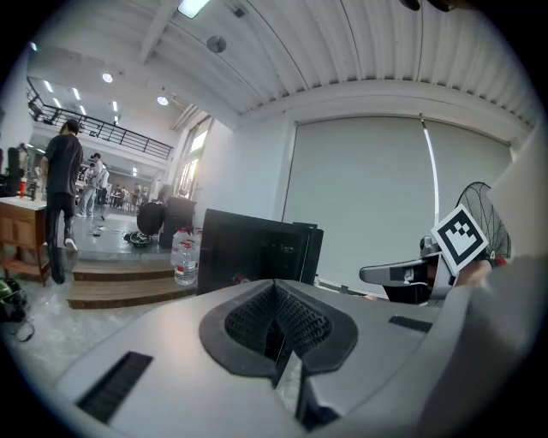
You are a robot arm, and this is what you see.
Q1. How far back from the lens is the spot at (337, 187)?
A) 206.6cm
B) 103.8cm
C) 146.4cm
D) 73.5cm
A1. C

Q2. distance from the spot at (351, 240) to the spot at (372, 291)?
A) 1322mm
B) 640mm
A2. B

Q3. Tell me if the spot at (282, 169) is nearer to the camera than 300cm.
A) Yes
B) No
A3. A

